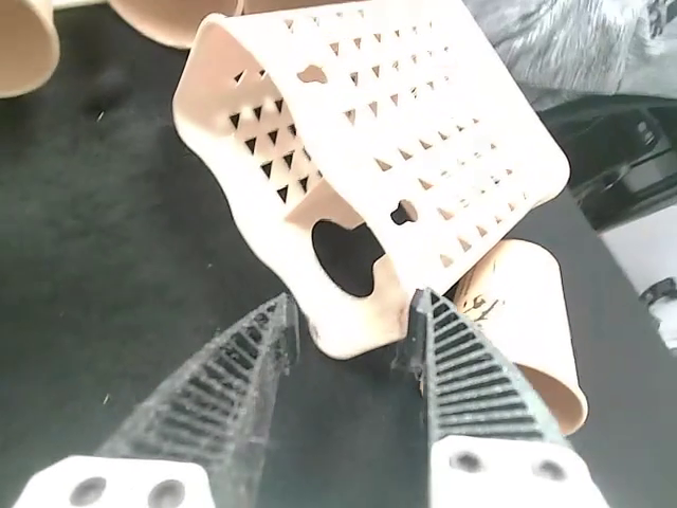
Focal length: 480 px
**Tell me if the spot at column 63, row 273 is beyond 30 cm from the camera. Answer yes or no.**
no

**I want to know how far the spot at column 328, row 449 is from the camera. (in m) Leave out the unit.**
0.220

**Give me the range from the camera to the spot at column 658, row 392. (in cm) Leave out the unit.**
37.5

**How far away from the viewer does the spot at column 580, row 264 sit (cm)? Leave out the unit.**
38.8

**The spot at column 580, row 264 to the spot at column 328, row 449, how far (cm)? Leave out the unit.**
27.3

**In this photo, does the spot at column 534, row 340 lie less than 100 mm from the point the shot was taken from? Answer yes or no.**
no

